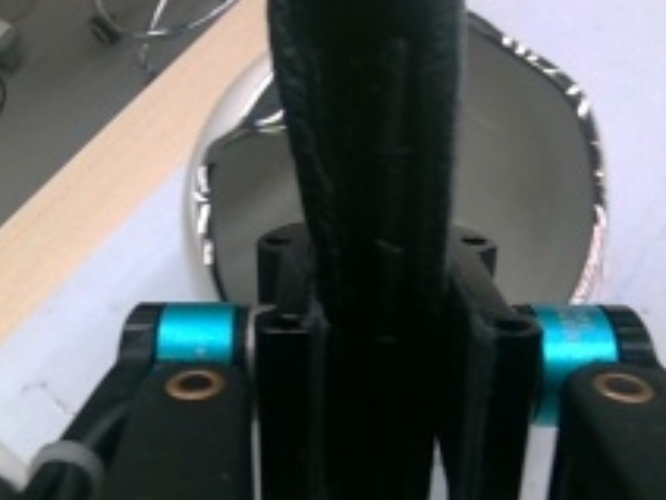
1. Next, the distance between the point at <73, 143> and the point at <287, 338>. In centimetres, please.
125.5 centimetres
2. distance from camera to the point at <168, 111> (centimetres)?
38.3 centimetres
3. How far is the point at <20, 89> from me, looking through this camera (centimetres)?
132.4 centimetres
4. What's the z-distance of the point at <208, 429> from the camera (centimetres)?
6.9 centimetres
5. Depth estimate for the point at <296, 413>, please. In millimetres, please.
85 millimetres
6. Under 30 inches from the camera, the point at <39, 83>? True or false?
False
